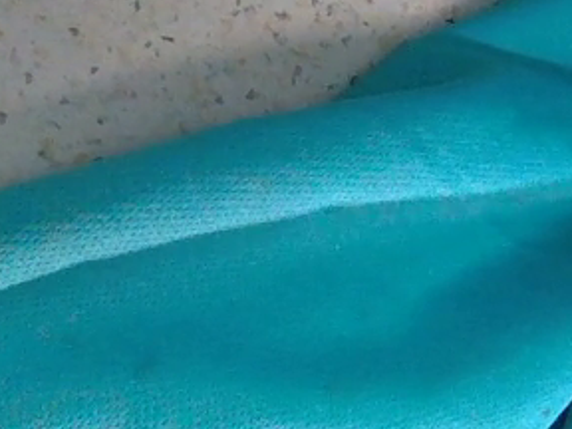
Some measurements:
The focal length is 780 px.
**Which is further off, point x=547, y=273 or point x=6, y=261?**
point x=547, y=273

**Find the distance between point x=429, y=8 and the camera.**
21.1 centimetres

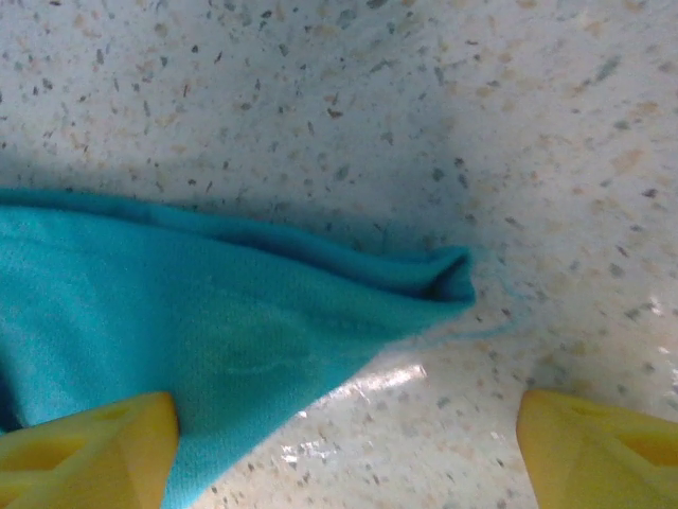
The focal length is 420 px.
**Find the distance between point x=617, y=327 and the camera.**
8.3 centimetres

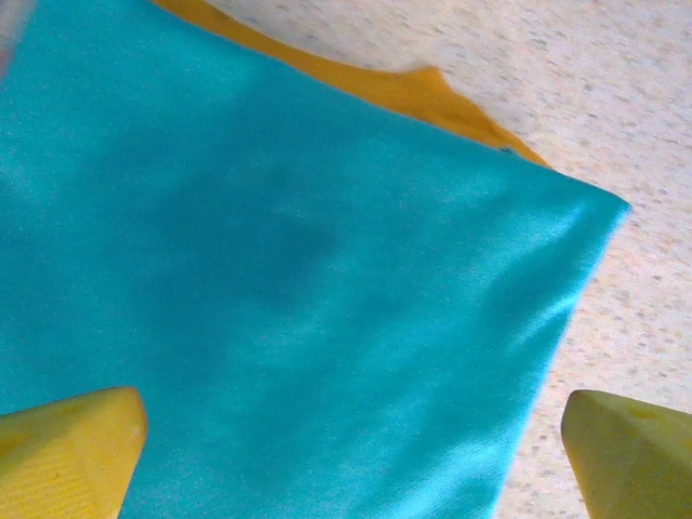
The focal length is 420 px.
**Find the distance between point x=22, y=214 and the camera.**
14.5 centimetres

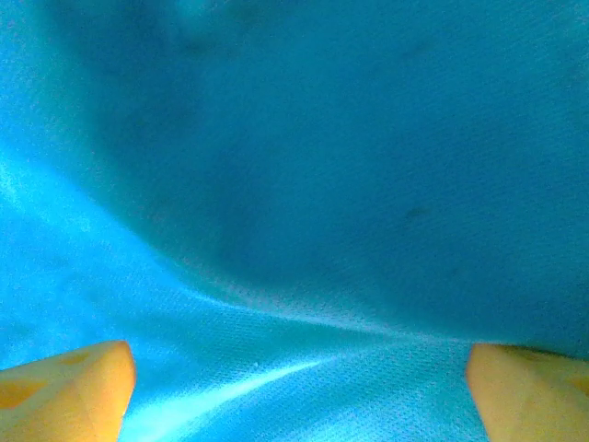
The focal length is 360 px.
**Find the distance between point x=133, y=339 and the camera.**
13.2 centimetres

